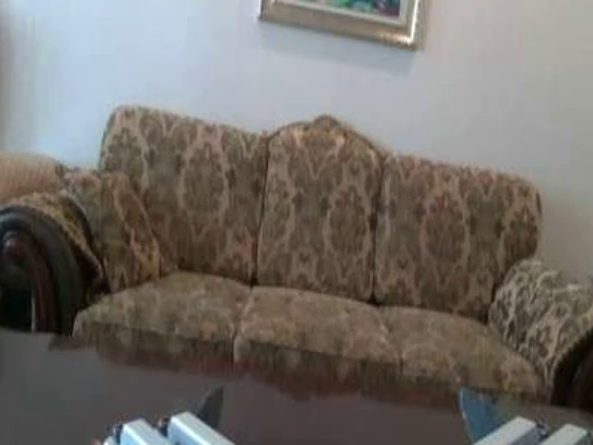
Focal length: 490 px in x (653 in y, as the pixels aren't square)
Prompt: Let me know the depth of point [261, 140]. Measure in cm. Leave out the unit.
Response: 225.0

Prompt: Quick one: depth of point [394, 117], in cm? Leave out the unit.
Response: 246.7

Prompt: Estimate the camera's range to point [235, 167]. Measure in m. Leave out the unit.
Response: 2.195

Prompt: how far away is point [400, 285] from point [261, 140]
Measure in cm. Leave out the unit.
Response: 79.9

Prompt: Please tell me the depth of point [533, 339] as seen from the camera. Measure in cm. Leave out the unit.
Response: 175.7

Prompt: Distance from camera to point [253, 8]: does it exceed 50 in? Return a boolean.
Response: True

